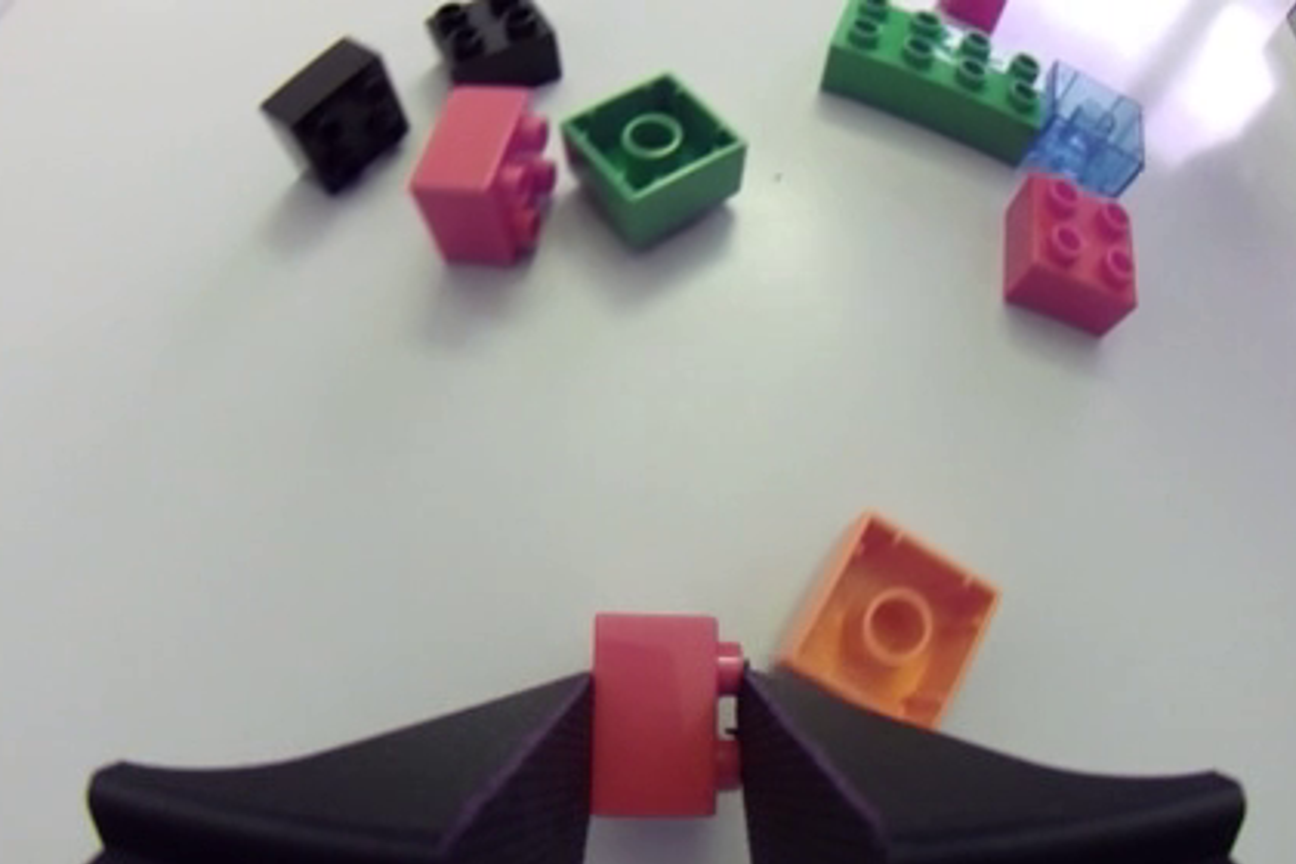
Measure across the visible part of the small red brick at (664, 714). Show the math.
Actual span: about 3.6 cm
Edge pixels: (661, 816), (668, 615)
Span in the image = sqrt((668 - 661)^2 + (816 - 615)^2) = 201 px
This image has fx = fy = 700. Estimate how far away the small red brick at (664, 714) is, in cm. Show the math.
Distance from the camera = focal length * actual span / span in the image = 700 * 3.6 / 201 = 12.5 cm
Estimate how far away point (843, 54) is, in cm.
15.9
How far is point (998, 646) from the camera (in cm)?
13.9
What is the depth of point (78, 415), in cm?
15.4
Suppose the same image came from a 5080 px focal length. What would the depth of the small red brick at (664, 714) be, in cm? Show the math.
Distance from the camera = focal length * actual span / span in the image = 5080 * 3.6 / 201 = 91.0 cm
